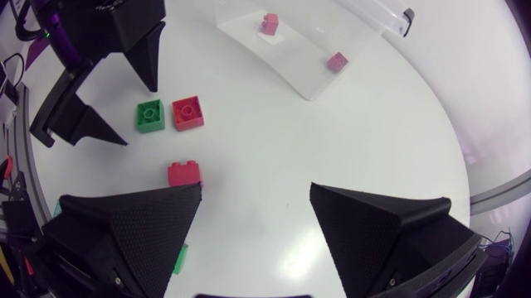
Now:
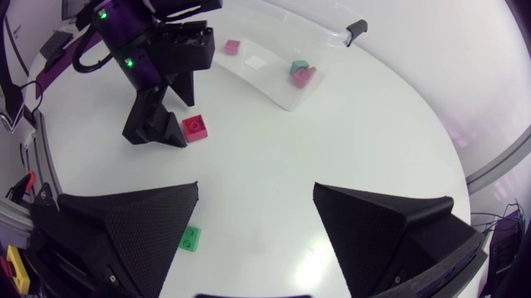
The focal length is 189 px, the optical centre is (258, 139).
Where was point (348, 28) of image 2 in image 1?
[405, 13]
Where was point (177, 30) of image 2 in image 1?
moved
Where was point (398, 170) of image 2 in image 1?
[416, 184]
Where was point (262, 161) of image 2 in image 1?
[271, 163]
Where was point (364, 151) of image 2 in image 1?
[387, 161]
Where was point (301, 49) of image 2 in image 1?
[343, 26]
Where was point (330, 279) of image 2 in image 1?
out of view
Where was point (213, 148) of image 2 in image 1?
[210, 141]
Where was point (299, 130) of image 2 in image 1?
[320, 127]
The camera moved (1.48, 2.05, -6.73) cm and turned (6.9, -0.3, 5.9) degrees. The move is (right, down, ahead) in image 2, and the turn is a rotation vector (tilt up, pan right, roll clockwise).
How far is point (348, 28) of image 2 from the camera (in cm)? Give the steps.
In image 1: (405, 13)
Lens distortion: too large to triangulate
Depth ≈ 18.5 cm
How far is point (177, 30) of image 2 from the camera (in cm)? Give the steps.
In image 1: it moved, so can't triangulate
Depth ≈ 15.5 cm
